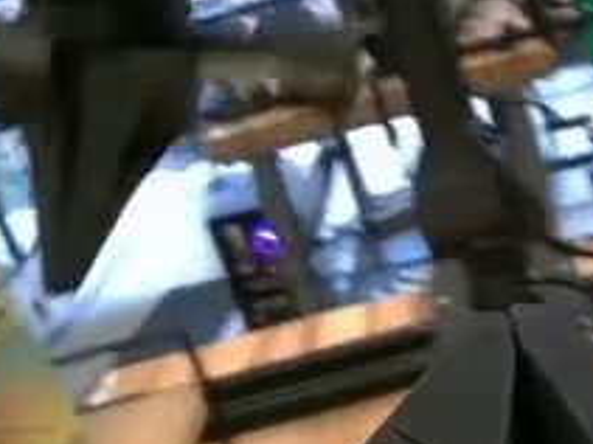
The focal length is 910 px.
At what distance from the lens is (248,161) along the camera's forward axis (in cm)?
200.9

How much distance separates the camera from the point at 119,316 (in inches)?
131.37

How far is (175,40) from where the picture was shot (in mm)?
311

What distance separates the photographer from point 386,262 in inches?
107.70

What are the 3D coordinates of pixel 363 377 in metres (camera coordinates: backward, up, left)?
(-0.713, -0.121, -0.055)

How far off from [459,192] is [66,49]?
388mm

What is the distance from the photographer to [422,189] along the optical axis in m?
0.649

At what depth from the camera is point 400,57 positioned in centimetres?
62.4

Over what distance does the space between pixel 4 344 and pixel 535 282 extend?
41.3 cm

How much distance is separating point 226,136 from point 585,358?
1887mm

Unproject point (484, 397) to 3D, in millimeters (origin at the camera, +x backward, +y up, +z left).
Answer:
(-79, -15, -17)

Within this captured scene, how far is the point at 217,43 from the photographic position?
0.312 metres

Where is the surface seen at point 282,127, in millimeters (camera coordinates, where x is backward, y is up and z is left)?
(-1935, 200, 23)

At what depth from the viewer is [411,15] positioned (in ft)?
2.011

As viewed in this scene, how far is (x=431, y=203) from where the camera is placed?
2.134ft
